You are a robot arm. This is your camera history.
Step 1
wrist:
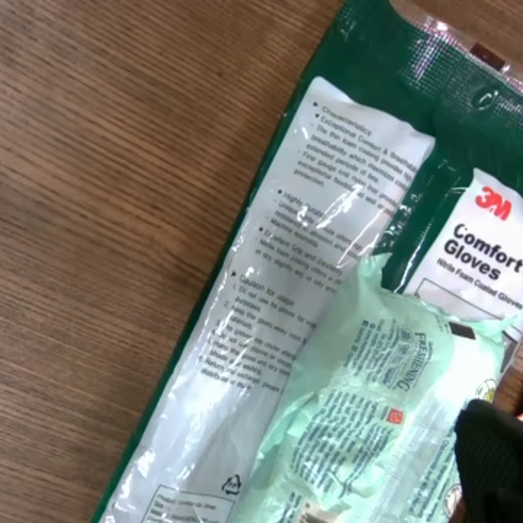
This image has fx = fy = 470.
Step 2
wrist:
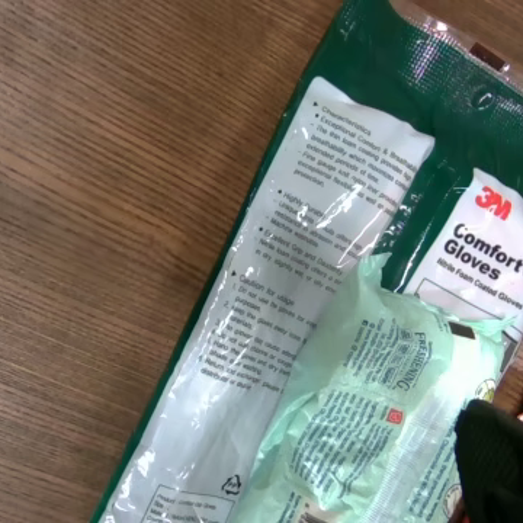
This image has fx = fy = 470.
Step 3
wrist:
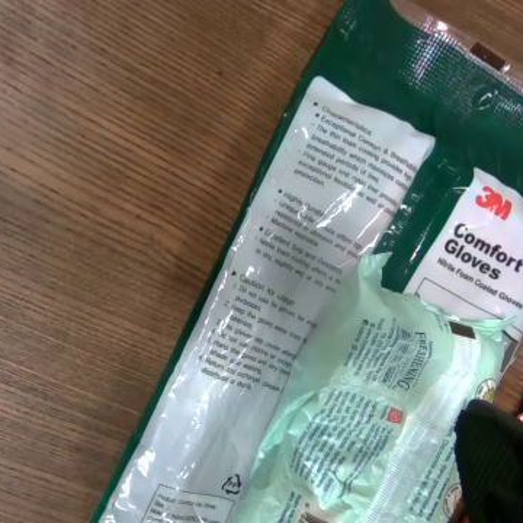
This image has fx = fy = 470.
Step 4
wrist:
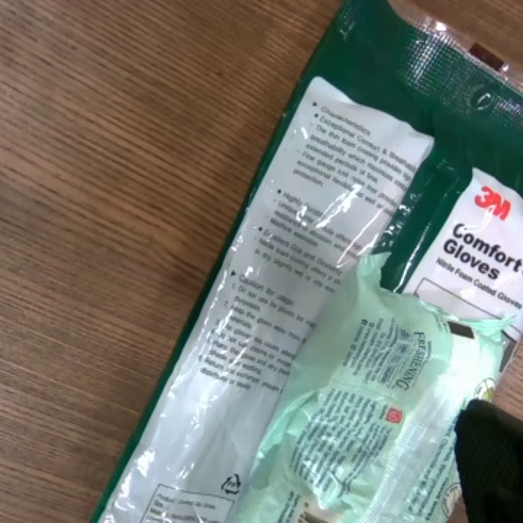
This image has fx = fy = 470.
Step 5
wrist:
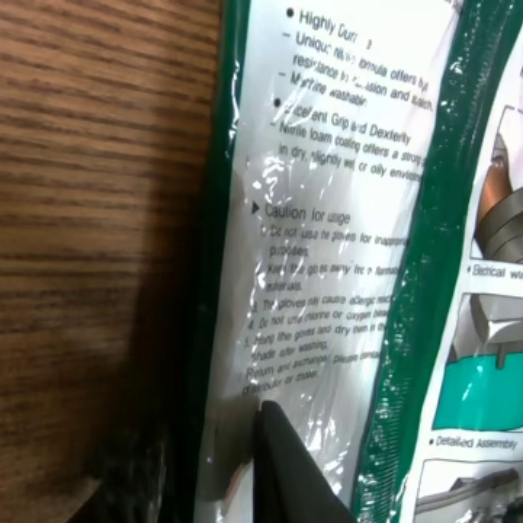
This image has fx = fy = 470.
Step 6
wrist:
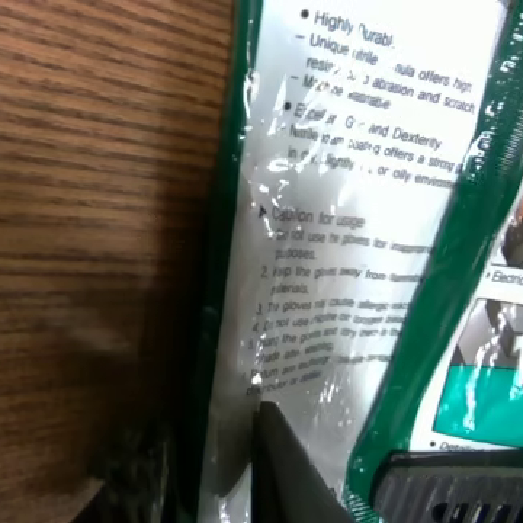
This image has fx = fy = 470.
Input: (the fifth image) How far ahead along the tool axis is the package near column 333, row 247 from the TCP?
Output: 22mm
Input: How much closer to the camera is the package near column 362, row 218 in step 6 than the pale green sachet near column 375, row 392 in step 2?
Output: 52mm
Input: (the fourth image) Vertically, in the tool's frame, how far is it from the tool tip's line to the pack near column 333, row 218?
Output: 8mm up
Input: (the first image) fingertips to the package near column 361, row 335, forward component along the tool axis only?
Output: 56mm
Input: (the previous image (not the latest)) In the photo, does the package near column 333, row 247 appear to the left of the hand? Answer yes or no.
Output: no
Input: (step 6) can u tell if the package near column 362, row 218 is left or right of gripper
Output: right
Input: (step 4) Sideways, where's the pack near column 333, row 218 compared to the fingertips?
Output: 45mm to the right
